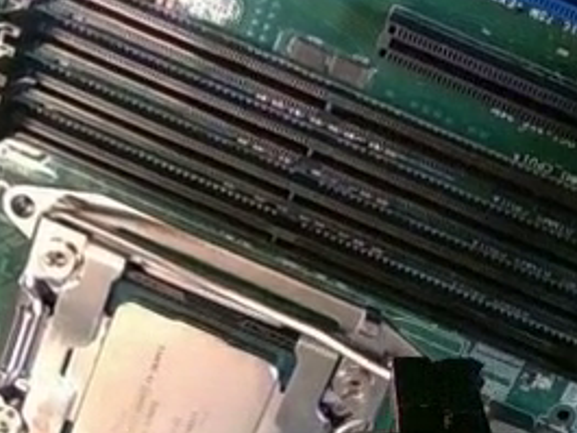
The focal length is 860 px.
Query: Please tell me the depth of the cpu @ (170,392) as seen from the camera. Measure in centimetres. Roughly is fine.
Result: About 19 cm
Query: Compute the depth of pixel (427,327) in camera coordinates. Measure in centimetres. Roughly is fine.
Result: About 18 cm
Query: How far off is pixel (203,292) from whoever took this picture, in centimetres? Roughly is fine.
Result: About 19 cm
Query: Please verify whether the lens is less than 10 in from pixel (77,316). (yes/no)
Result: Yes
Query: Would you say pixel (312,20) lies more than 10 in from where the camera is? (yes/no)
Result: No
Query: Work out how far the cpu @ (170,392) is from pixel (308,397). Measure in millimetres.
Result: About 30 mm
